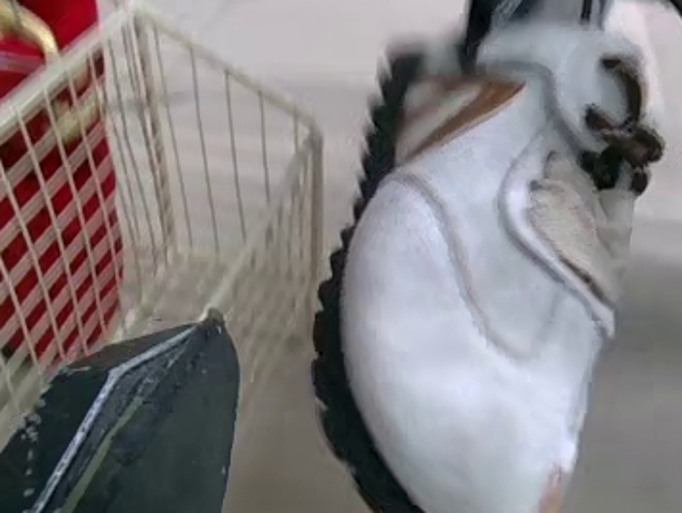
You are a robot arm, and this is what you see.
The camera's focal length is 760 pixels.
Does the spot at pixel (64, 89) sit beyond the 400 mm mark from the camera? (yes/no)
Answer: No.
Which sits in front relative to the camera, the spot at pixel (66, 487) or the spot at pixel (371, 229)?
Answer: spot at pixel (66, 487)
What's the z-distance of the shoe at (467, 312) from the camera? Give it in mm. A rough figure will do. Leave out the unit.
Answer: 144
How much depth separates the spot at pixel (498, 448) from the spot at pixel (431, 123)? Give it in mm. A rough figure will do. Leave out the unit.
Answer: 42
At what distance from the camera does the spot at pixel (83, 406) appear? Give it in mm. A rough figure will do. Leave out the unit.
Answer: 70
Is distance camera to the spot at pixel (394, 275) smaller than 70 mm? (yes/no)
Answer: No.
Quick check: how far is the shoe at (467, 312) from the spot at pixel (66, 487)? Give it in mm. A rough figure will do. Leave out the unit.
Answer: 95
